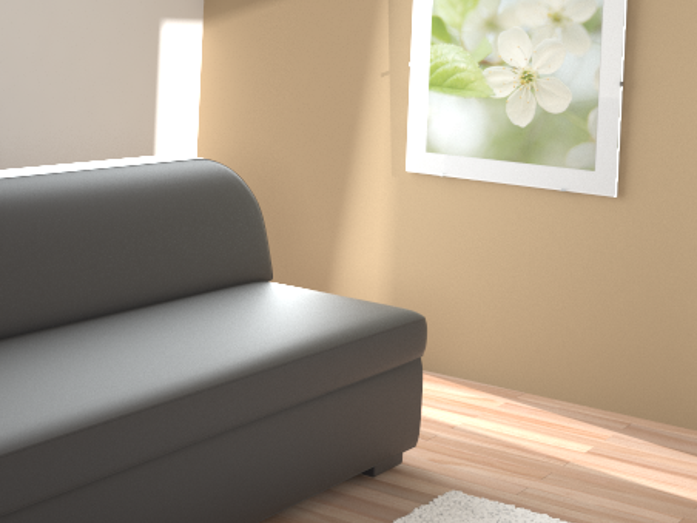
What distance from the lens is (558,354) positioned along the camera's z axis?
16.6 ft

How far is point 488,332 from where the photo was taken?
5.18 meters

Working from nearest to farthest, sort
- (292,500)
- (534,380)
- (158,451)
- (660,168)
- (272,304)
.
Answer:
(158,451)
(292,500)
(272,304)
(660,168)
(534,380)

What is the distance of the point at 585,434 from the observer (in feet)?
15.4

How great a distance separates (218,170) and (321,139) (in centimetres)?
111

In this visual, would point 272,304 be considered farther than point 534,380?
No

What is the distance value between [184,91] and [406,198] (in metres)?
1.07

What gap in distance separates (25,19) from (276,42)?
3.75 feet

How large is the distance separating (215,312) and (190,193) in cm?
50

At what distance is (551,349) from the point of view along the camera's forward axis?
5062 mm

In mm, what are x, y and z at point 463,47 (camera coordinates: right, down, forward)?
(426, -790, 5042)

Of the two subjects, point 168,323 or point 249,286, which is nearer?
point 168,323

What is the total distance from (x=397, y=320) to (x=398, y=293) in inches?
53.0

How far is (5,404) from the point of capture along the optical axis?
2.87 m

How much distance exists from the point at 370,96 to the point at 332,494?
188 cm

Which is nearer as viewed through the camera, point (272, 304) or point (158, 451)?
point (158, 451)

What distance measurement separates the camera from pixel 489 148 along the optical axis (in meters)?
5.05

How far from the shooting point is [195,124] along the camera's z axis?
5.72 m

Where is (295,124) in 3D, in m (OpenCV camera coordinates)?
(-0.21, -0.55, 5.50)

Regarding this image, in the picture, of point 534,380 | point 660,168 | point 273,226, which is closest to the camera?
point 660,168

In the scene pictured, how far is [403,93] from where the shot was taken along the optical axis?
17.1ft

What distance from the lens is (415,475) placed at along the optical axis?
4.15 metres

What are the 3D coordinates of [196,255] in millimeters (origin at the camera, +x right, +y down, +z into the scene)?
(-456, -17, 4108)
